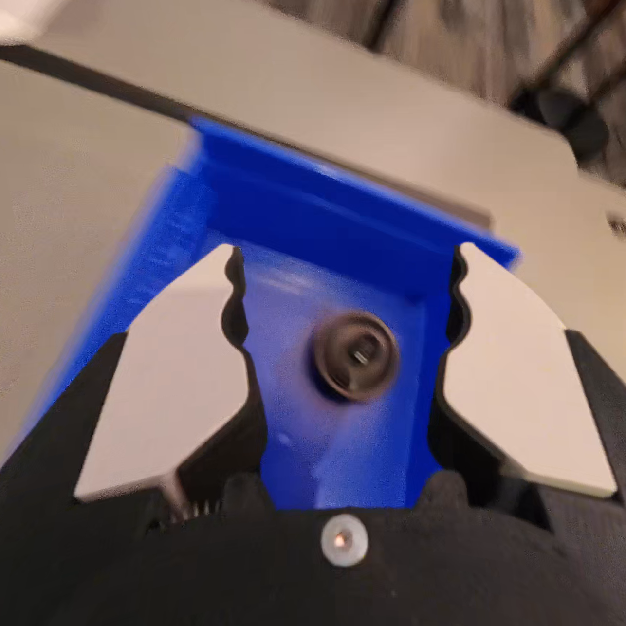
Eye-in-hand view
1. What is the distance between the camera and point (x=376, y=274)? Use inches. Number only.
12.0
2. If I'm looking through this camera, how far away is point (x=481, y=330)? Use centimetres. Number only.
8.8
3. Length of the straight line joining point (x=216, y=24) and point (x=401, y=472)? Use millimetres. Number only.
433
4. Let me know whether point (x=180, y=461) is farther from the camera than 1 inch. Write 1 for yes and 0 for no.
1
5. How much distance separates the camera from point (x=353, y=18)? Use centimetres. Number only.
145.2
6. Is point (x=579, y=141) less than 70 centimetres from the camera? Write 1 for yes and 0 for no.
0
